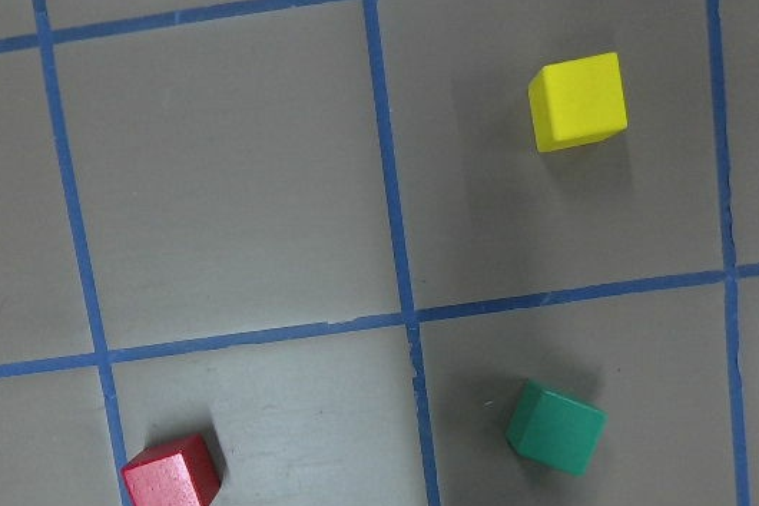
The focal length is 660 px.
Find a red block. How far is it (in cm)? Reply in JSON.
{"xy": [173, 480], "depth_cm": 47.8}
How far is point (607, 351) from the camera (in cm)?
50.6
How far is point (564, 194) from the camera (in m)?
0.492
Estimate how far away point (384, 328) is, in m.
0.507
